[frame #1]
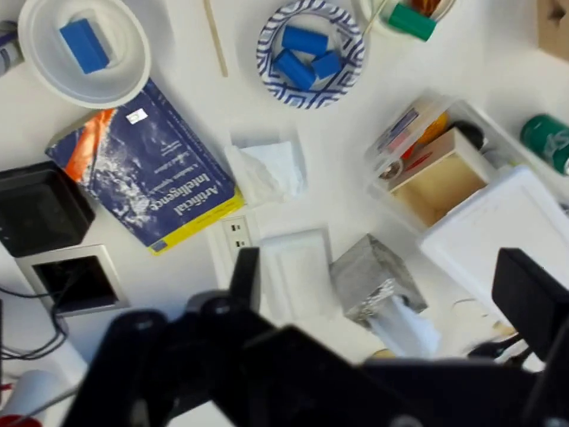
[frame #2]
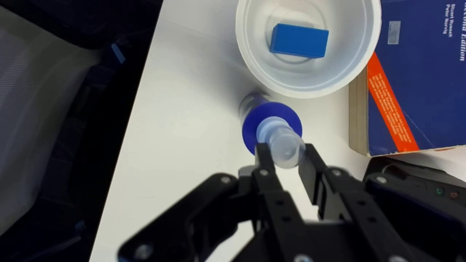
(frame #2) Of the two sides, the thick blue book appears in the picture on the right.
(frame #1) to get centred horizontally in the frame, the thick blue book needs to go right.
